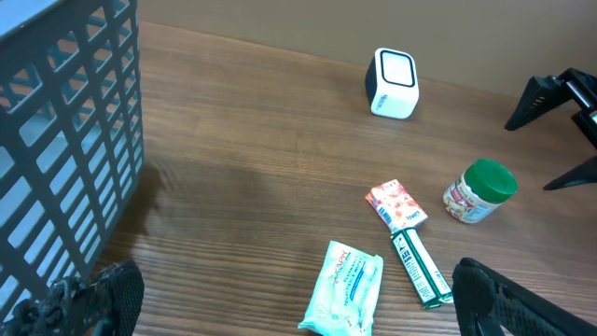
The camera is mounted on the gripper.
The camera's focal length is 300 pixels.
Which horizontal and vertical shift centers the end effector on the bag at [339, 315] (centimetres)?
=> 4.0 to the right and 19.7 down
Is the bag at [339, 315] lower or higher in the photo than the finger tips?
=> lower
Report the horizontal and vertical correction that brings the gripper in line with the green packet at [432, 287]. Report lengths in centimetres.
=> 15.7 to the right and 21.1 down
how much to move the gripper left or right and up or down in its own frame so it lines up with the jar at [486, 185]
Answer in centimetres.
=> 25.6 to the right and 13.0 down
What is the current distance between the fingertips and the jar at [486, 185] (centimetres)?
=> 40.9
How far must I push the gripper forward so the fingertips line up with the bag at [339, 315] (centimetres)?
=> 13.9
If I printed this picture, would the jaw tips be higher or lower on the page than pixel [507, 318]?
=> higher
